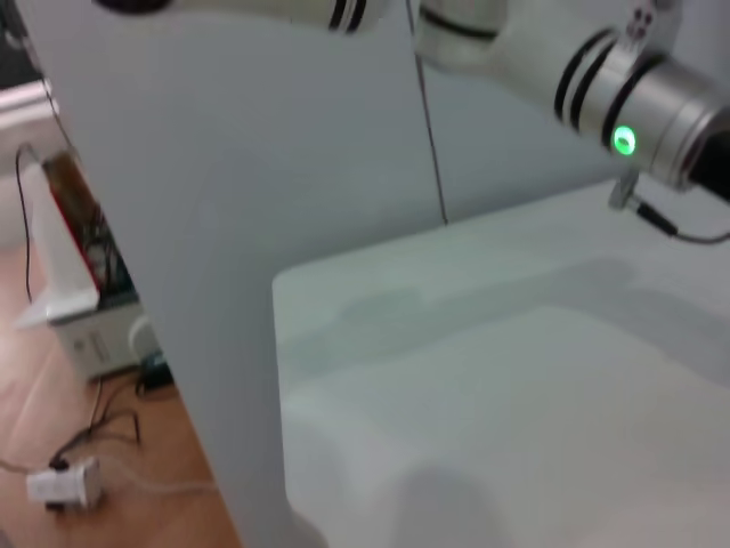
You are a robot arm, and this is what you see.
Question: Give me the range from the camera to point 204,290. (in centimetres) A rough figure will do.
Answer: Looks like 85 centimetres.

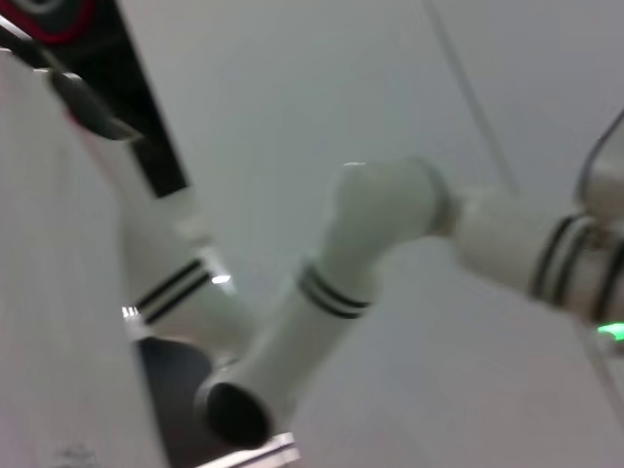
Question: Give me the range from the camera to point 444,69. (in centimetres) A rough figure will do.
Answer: Looks like 92 centimetres.

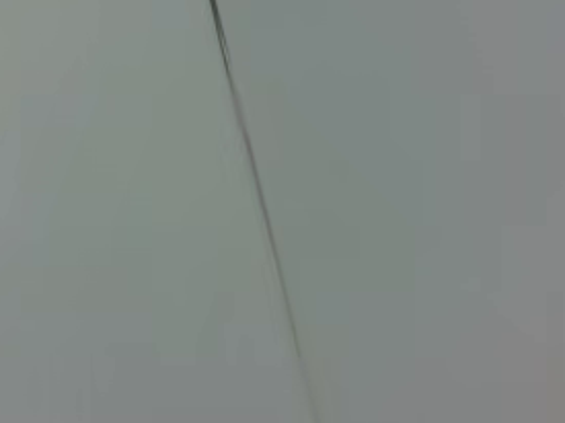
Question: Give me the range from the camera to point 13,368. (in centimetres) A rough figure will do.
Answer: Looks like 89 centimetres.

